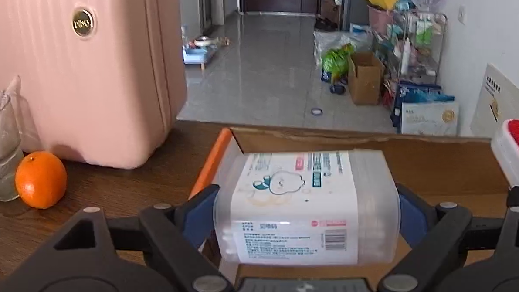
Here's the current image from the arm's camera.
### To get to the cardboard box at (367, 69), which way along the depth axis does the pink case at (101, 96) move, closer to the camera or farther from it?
farther

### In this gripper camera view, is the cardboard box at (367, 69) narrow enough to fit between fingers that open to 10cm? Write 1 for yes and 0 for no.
0

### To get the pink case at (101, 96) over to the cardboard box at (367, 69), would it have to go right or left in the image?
right

